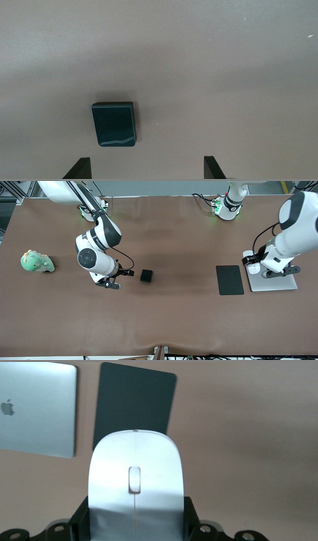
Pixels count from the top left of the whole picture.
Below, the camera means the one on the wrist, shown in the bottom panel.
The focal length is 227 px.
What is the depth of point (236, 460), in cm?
52.5
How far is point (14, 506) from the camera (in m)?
0.579
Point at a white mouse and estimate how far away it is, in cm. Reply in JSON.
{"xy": [137, 484], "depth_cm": 13.4}
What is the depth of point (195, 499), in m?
0.557
